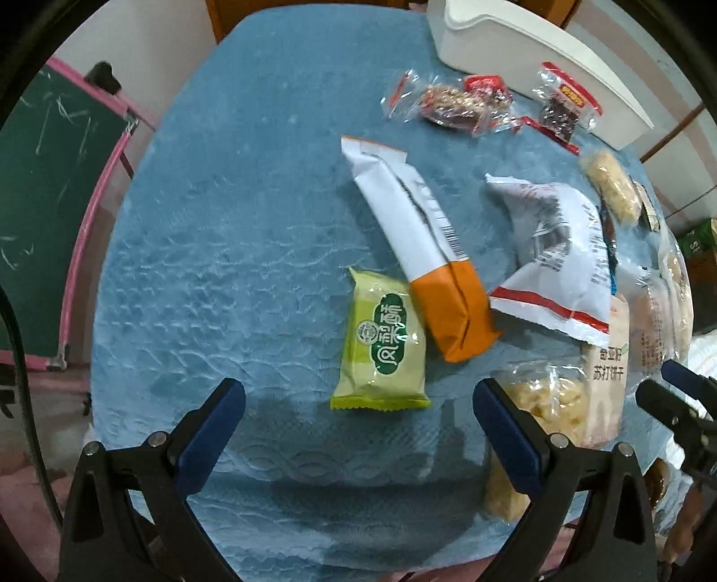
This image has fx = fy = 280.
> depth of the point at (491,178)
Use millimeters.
roughly 150 mm
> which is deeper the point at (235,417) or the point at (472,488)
the point at (472,488)
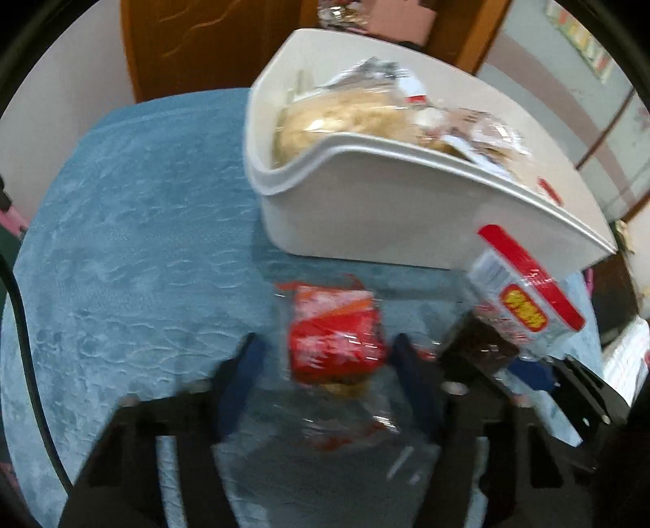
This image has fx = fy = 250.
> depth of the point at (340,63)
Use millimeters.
roughly 201 mm
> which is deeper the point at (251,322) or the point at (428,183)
the point at (251,322)
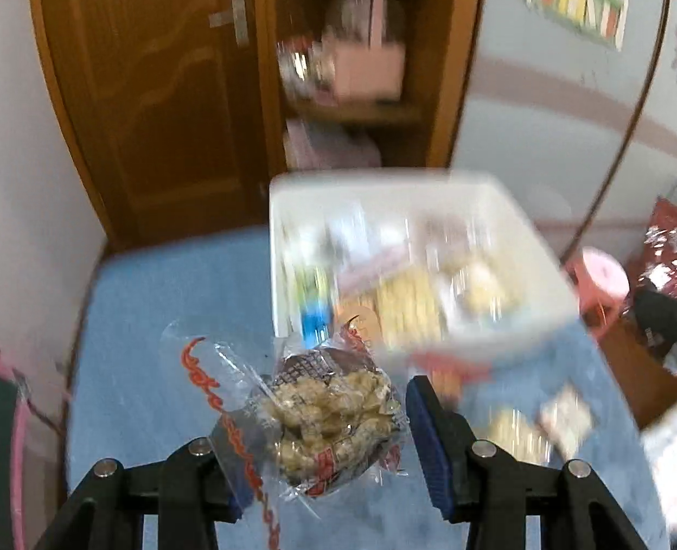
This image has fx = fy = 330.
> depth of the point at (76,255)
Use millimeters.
roughly 1050 mm
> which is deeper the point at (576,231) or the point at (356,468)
the point at (576,231)
